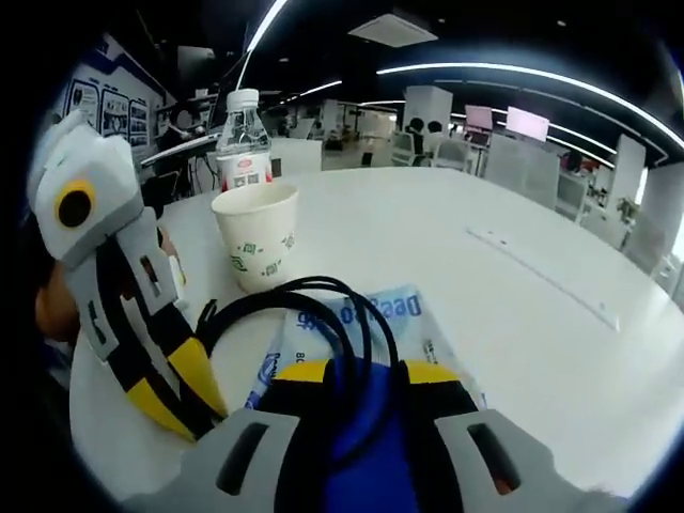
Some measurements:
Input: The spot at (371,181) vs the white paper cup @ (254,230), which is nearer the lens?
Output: The white paper cup @ (254,230)
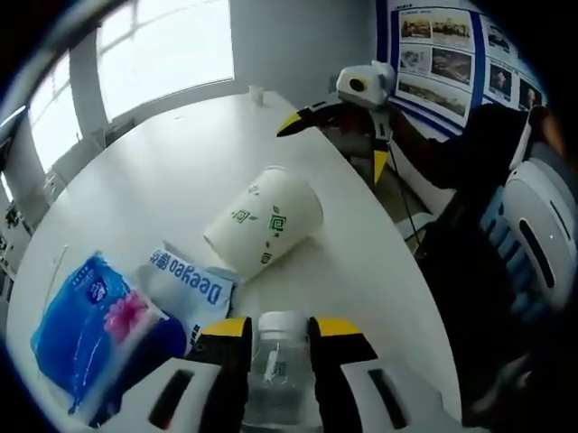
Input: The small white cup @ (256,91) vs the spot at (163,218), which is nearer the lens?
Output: The spot at (163,218)
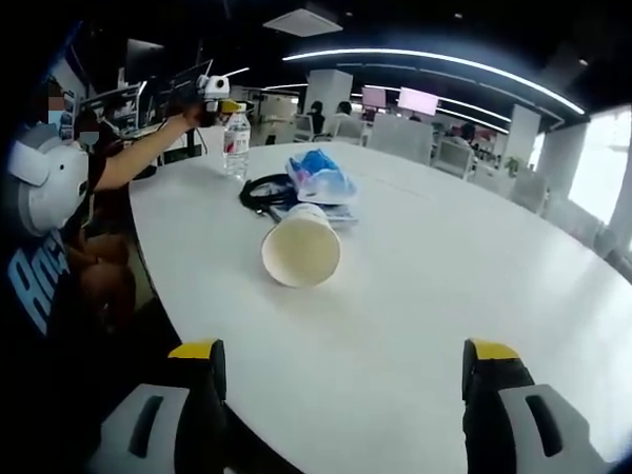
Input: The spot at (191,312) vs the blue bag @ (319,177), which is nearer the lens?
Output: The spot at (191,312)
